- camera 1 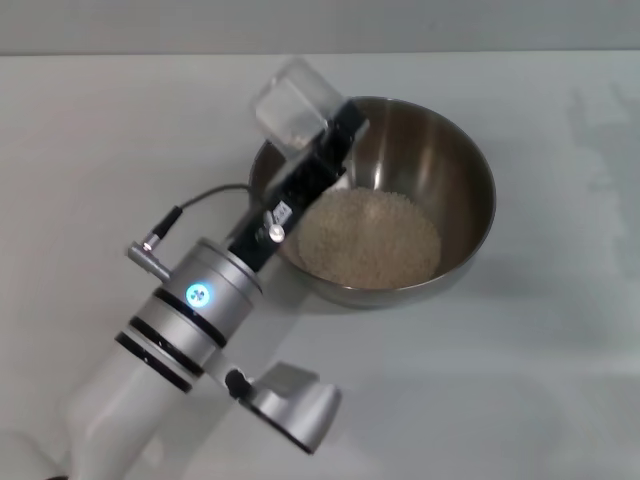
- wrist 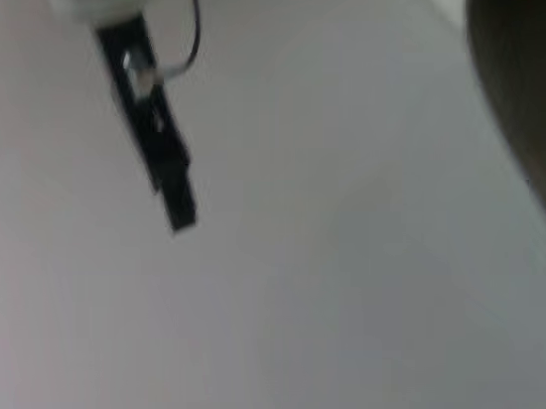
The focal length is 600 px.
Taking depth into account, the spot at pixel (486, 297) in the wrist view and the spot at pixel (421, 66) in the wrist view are 18.1 cm apart.
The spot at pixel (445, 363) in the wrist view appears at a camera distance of 42.4 cm.
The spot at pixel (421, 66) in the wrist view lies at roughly 46.9 cm from the camera.
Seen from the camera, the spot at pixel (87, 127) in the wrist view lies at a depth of 47.2 cm.
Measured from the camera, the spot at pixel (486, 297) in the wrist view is 43.1 cm away.
